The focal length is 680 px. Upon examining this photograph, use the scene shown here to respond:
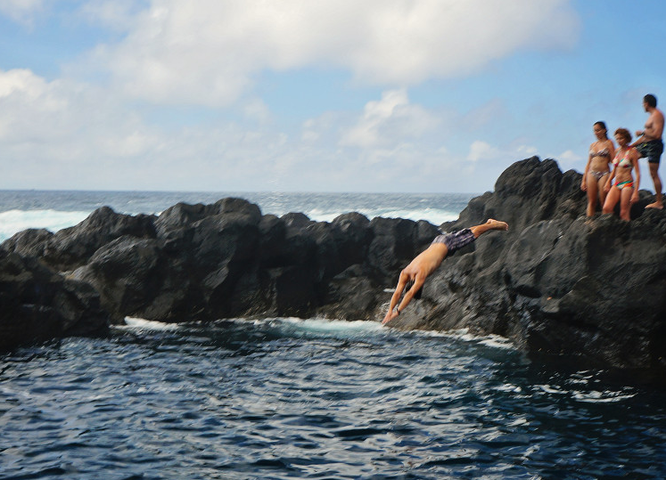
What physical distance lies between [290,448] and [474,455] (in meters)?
2.56

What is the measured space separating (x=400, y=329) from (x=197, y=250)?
7.27 meters

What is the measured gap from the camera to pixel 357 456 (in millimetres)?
9167

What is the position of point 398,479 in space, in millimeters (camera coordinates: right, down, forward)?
(808, 2980, 8362)

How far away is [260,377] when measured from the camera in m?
13.9

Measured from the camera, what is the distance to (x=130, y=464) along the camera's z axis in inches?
344

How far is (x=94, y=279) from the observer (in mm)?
21015

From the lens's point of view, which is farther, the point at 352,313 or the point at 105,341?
the point at 352,313

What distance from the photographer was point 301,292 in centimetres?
2319

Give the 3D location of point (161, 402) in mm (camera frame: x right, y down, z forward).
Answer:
(-3019, 2863, 11838)

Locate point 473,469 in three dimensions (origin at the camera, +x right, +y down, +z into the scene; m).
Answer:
(1.84, 3.00, 8.79)

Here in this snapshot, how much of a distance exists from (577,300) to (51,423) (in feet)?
34.6

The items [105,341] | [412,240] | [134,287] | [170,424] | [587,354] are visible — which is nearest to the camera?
[170,424]

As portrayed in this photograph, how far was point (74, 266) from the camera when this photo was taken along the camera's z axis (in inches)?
910

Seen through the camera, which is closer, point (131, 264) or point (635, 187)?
point (635, 187)

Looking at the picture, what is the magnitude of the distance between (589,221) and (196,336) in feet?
34.9

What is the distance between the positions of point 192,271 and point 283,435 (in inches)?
504

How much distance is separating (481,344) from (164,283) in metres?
10.2

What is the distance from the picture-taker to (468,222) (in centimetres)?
2534

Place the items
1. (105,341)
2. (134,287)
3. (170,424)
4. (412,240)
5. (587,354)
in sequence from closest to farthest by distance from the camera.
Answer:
(170,424), (587,354), (105,341), (134,287), (412,240)

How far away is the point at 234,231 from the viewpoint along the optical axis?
22.7 metres

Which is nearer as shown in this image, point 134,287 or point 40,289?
point 40,289

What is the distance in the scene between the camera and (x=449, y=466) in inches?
350
